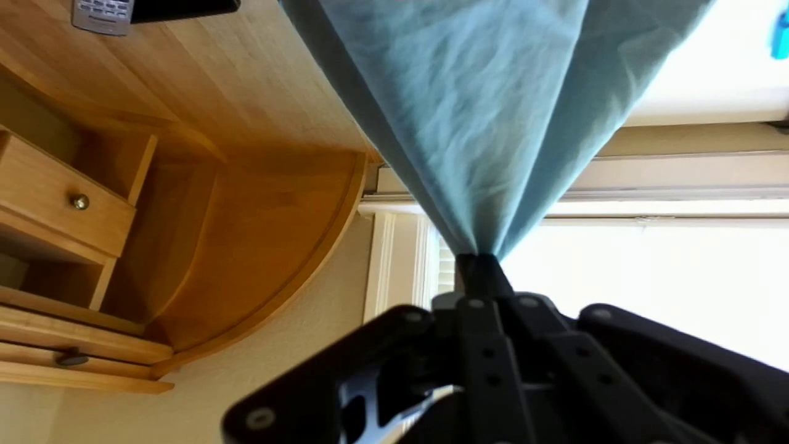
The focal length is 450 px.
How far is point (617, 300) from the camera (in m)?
0.742
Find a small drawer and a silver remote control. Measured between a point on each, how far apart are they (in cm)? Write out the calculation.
Small drawer: pixel (42, 187), depth ≈ 57.7 cm
Silver remote control: pixel (100, 22), depth ≈ 47.3 cm
Difference across the image ≈ 21.7 cm
Depth difference = 57.7 - 47.3 = 10.4 cm
Distance = sqrt(difference across the image^2 + depth difference^2) = sqrt(21.7^2 + 10.4^2) = 24.1 cm
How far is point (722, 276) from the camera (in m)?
0.713
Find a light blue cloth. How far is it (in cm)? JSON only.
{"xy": [508, 79], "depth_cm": 14.3}
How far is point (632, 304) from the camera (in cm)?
73.5
